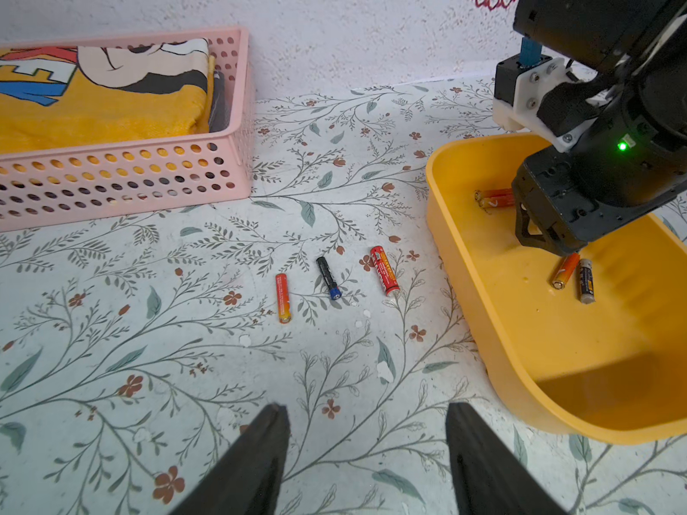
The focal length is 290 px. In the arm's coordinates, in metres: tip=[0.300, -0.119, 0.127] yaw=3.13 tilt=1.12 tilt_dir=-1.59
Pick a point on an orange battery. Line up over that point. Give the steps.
Orange battery: at (284, 303)
Where the gripper would land: (372, 453)
Gap right in the image ≈ -0.076 m
Gap up in the image ≈ 0.101 m
Image right, in the arm's axes = (cos(yaw), sin(yaw)) = (cos(3.13), sin(3.13)) = (-1.000, 0.012)
Image up, in the arm's axes = (-sin(yaw), cos(yaw)) = (-0.012, -1.000)
Move = gap right · image right + gap up · image up = -0.076 · (-1.000, 0.012) + 0.101 · (-0.012, -1.000) = (0.075, -0.102) m
Goal = tip + move = (0.300, -0.119) + (0.075, -0.102) = (0.375, -0.221) m
Distance to move = √(0.075² + (-0.102)²) = 0.127 m
Lined up already (within 0.02 m)? 0.127 ≥ 0.02, so no
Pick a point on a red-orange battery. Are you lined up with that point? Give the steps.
Red-orange battery: at (378, 254)
Where the gripper would land: (372, 453)
Gap right in the image ≈ 0.004 m
Gap up in the image ≈ 0.148 m
Image right, in the arm's axes = (cos(yaw), sin(yaw)) = (cos(3.13), sin(3.13)) = (-1.000, 0.012)
Image up, in the arm's axes = (-sin(yaw), cos(yaw)) = (-0.012, -1.000)
Move = gap right · image right + gap up · image up = 0.004 · (-1.000, 0.012) + 0.148 · (-0.012, -1.000) = (-0.006, -0.148) m
Goal = tip + move = (0.300, -0.119) + (-0.006, -0.148) = (0.294, -0.267) m
Distance to move = √((-0.006)² + (-0.148)²) = 0.148 m
Lined up (within 0.02 m)? 0.148 ≥ 0.02, so no
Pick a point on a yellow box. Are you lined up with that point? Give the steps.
Yellow box: at (653, 363)
Where the gripper would land: (372, 453)
Gap right in the image ≈ 0.220 m
Gap up in the image ≈ 0.056 m
Image right, in the arm's axes = (cos(yaw), sin(yaw)) = (cos(3.13), sin(3.13)) = (-1.000, 0.012)
Image up, in the arm's axes = (-sin(yaw), cos(yaw)) = (-0.012, -1.000)
Move = gap right · image right + gap up · image up = 0.220 · (-1.000, 0.012) + 0.056 · (-0.012, -1.000) = (-0.221, -0.053) m
Goal = tip + move = (0.300, -0.119) + (-0.221, -0.053) = (0.079, -0.172) m
Distance to move = √((-0.221)² + (-0.053)²) = 0.227 m
Lined up (within 0.02 m)? 0.227 ≥ 0.02, so no
